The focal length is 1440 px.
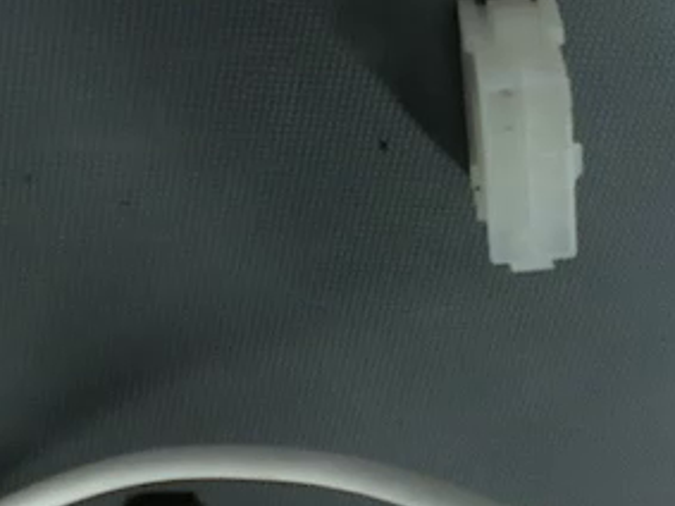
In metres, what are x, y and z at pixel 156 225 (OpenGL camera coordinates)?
(-0.022, 0.003, -0.178)

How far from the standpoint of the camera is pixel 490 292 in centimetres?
18.3

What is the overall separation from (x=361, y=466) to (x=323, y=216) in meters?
0.038

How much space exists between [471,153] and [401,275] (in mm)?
19

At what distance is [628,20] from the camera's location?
0.166 meters

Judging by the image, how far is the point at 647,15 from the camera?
16.6 cm

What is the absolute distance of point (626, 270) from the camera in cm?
18.2

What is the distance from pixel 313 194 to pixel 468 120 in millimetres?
22

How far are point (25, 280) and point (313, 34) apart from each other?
0.154 feet

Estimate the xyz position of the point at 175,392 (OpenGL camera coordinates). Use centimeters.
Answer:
(-2.0, -1.8, -18.9)

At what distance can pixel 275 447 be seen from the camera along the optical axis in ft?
0.636

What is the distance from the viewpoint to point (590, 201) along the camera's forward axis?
178 millimetres

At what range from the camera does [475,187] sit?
171mm

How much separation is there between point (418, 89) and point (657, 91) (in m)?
0.029

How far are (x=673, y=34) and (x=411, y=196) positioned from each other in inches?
1.47

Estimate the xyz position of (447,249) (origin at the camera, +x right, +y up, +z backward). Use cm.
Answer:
(1.4, 0.0, -18.0)

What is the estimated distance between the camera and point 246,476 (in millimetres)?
196

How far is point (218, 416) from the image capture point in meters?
0.191
